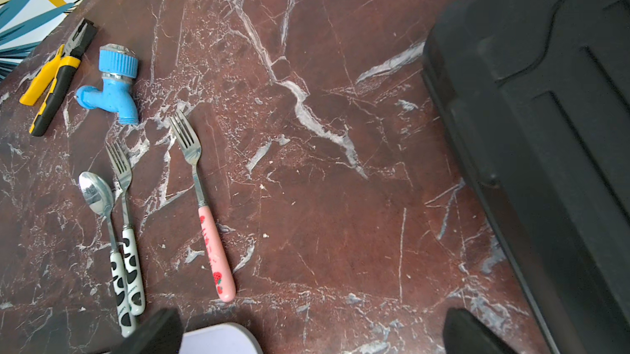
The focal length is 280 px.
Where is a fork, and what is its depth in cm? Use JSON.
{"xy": [181, 127], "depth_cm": 30.0}
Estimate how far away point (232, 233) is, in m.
0.259
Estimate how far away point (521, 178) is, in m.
0.116
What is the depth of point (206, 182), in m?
0.279
